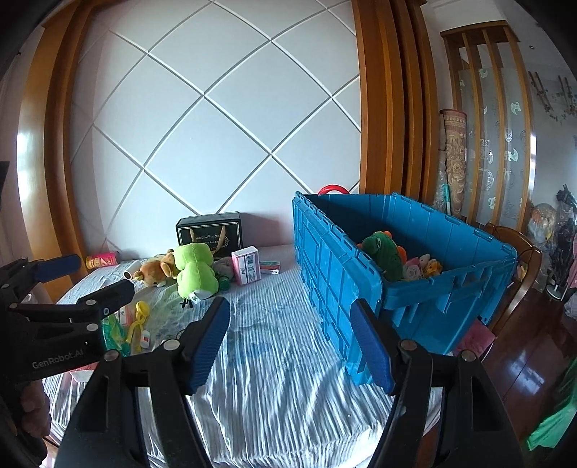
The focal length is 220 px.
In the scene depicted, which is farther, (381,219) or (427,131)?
(427,131)

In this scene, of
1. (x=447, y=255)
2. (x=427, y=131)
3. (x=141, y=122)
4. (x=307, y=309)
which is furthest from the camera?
(x=427, y=131)

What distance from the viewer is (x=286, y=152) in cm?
95.8

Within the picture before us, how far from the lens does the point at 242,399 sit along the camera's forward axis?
1.207ft

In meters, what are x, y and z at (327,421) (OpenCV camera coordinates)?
(0.075, 0.339, 0.317)

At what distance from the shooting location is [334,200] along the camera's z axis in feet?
2.537

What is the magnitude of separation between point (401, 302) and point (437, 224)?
0.451 metres

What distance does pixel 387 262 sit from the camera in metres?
0.416

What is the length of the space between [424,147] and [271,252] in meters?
1.013

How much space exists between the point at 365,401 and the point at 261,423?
21.2 centimetres

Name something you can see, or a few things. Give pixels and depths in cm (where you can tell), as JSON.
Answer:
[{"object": "green dinosaur", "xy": [384, 254], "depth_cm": 41.8}, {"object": "wooden chair", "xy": [532, 271]}, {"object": "pink box", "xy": [246, 265], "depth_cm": 75.1}, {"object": "blue plastic crate", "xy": [335, 274], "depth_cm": 35.6}, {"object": "green plush frog", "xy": [193, 270], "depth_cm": 65.7}]

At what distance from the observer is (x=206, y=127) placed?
0.827m

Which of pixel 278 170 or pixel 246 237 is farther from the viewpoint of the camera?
pixel 246 237

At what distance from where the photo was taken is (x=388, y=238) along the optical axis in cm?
43.2

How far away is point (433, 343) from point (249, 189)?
0.915 meters

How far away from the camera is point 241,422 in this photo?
0.315m

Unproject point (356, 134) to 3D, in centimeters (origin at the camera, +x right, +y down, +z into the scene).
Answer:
(34.8, -55.7, 99.5)

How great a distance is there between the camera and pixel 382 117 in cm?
87.8
